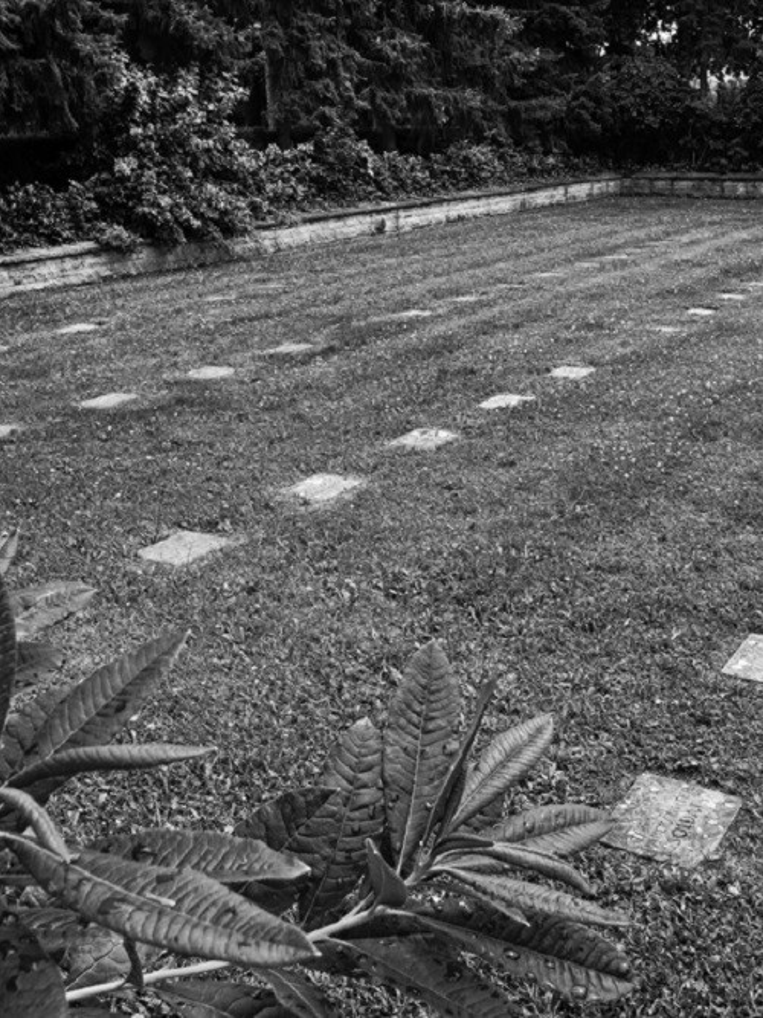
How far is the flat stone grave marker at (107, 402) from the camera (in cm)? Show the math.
Edges: (80, 408), (136, 394)
Real size parallel to the image plane ≈ 33.8 cm
Apparent size = √((136 - 80)² + (408 - 394)²) = 58 px
Focal length ≈ 1100 px
Depth = focal length · real size / apparent size = 1100 · 33.8 / 58 = 641.0 cm
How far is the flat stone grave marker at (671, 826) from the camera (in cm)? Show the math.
Edges: (615, 804), (724, 838)
Real size parallel to the image plane ≈ 25.7 cm
Apparent size = √((724 - 615)² + (838 - 804)²) = 114 px
Depth = focal length · real size / apparent size = 1100 · 25.7 / 114 = 248.0 cm
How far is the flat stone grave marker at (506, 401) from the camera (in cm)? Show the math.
Edges: (477, 406), (534, 398)
Real size parallel to the image plane ≈ 33.1 cm
Apparent size = √((534 - 477)² + (406 - 398)²) = 58 px
Depth = focal length · real size / apparent size = 1100 · 33.1 / 58 = 627.8 cm
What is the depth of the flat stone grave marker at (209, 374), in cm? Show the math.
Edges: (184, 374), (236, 372)
Real size parallel to the image plane ≈ 33.4 cm
Apparent size = √((236 - 184)² + (374 - 372)²) = 52 px
Depth = focal length · real size / apparent size = 1100 · 33.4 / 52 = 706.5 cm
